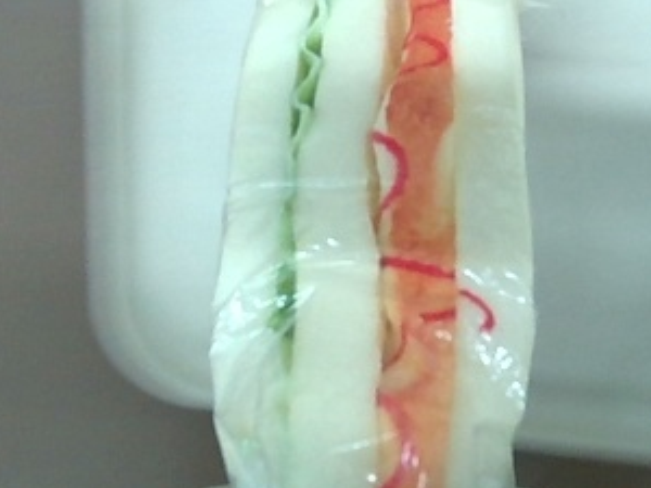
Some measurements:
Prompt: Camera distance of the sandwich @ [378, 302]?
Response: 110 millimeters or so.

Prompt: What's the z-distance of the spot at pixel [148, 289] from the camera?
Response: Depth: 283 millimeters.

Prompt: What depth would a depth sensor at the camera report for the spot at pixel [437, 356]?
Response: Roughly 107 millimeters from the viewpoint.

